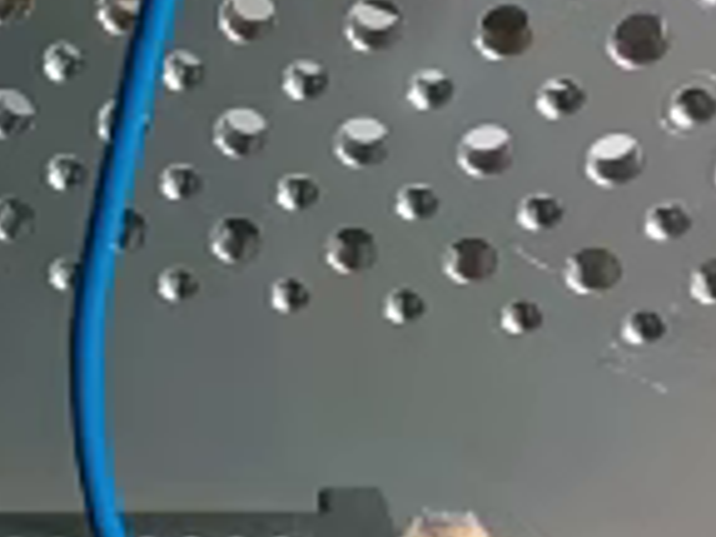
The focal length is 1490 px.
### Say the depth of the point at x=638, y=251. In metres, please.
approx. 0.257 m

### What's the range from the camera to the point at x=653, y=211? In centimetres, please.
approx. 25.4 cm

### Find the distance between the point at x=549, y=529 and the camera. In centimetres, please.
approx. 28.5 cm

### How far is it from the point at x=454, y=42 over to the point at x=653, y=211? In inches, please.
approx. 1.7 in

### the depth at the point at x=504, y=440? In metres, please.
approx. 0.276 m

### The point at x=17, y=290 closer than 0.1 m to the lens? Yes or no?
no

